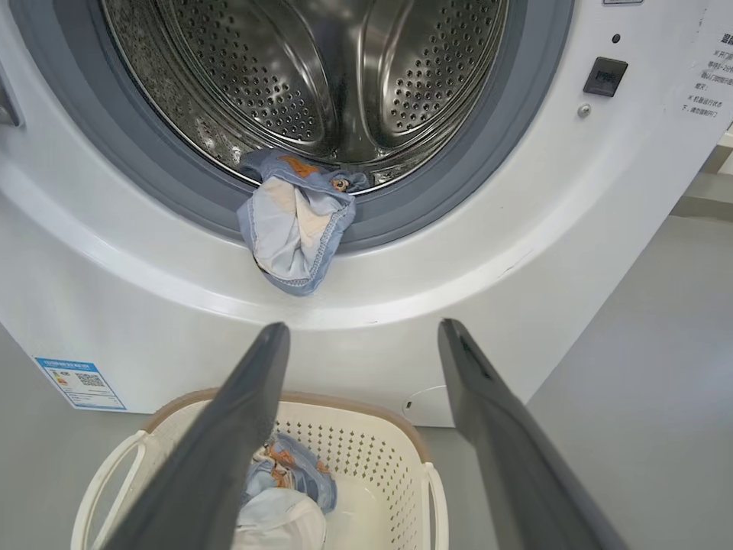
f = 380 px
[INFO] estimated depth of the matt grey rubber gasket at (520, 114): 24.8 cm
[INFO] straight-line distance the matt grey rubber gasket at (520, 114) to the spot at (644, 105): 8.1 cm
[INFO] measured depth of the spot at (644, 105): 23.4 cm
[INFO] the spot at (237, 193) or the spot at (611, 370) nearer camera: the spot at (237, 193)
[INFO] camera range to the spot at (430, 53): 54.2 cm
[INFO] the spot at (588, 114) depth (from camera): 24.8 cm
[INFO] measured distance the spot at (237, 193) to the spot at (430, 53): 39.1 cm
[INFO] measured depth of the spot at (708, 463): 52.2 cm
